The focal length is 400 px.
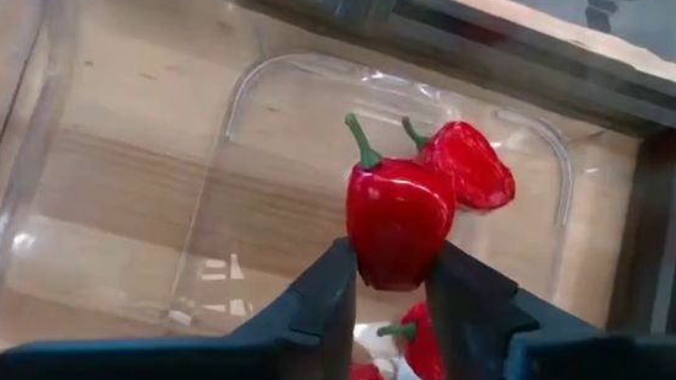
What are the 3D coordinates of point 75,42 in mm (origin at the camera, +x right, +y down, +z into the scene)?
(-98, -56, 154)

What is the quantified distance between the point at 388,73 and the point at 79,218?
13.0 cm

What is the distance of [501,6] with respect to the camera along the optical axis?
0.500 feet

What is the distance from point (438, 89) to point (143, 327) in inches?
5.80

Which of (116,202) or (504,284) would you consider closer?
(504,284)

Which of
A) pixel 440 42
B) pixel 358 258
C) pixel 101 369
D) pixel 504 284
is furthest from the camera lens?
pixel 440 42

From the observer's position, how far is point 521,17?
152 mm

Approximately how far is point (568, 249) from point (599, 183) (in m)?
0.032

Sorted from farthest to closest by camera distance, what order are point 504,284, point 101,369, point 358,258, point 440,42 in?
point 440,42 → point 358,258 → point 504,284 → point 101,369

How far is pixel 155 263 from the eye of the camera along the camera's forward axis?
0.494 ft

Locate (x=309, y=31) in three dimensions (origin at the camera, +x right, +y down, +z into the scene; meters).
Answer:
(-0.011, -0.064, 0.161)

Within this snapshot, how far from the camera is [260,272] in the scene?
15.4cm

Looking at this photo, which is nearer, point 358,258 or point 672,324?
point 358,258

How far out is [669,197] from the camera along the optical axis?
0.523 ft

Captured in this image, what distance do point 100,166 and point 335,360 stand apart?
0.418 ft

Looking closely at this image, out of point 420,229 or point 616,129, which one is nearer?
point 420,229

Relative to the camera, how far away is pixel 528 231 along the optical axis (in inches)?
6.54

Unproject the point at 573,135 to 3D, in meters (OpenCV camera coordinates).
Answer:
(0.103, -0.024, 0.169)

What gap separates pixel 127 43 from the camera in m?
0.155

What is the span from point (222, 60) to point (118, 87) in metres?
0.040

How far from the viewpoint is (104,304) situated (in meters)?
0.148

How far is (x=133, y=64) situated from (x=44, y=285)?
8.7cm

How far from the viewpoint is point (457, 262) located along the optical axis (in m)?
0.086
